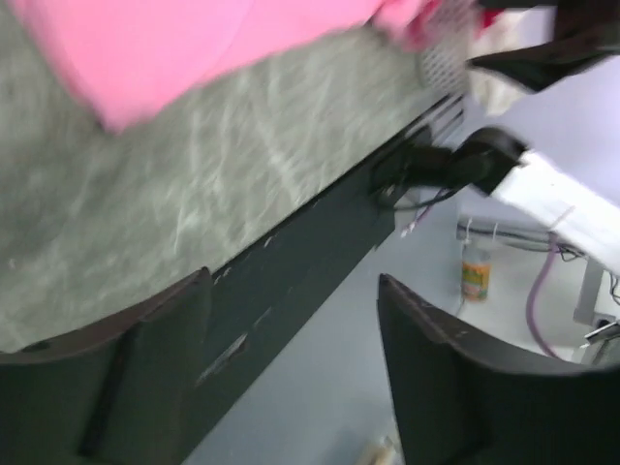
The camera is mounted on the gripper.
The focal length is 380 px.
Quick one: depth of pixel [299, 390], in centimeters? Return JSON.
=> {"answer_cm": 43.2}
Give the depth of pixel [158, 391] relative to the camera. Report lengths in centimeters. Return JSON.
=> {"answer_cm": 10.2}
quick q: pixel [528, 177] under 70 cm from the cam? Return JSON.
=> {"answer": true}
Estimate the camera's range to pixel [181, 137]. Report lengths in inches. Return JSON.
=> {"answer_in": 10.4}
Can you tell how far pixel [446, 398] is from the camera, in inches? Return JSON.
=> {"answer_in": 3.1}
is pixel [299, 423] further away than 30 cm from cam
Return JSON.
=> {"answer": true}
